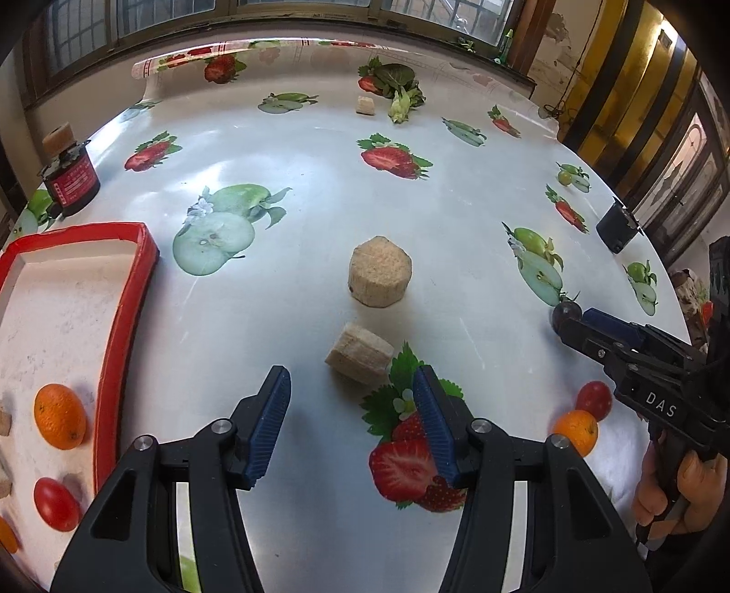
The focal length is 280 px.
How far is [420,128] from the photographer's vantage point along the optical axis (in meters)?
0.320

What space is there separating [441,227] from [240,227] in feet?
0.503

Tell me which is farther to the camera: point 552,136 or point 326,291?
point 552,136

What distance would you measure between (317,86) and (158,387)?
1.515 ft

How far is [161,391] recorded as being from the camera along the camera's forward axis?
4.67 inches

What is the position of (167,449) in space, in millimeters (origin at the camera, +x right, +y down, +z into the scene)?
(-58, 48, 66)

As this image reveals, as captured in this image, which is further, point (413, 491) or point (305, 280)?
point (305, 280)

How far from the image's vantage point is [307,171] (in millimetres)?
226

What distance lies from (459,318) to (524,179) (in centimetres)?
28.1

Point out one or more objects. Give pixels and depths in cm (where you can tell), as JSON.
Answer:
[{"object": "larger beige round wooden chunk", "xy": [380, 277], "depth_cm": 14.3}, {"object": "beige rough-cut wooden block", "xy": [359, 355], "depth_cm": 12.5}, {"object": "orange mandarin", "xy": [59, 422]}, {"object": "red tomato", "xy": [56, 503]}, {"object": "red-rimmed white tray", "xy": [122, 319], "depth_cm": 10.9}]

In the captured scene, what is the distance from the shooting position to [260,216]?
190 mm

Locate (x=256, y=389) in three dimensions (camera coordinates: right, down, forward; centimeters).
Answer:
(-4.7, 4.5, 13.0)

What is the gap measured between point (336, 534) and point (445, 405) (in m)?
0.084

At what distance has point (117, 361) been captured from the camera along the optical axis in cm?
10.3

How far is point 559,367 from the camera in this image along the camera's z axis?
163 millimetres

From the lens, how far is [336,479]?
11.3 cm

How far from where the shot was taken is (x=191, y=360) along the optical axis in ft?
0.430

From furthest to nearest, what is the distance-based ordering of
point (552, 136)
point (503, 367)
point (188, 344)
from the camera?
point (552, 136) → point (503, 367) → point (188, 344)
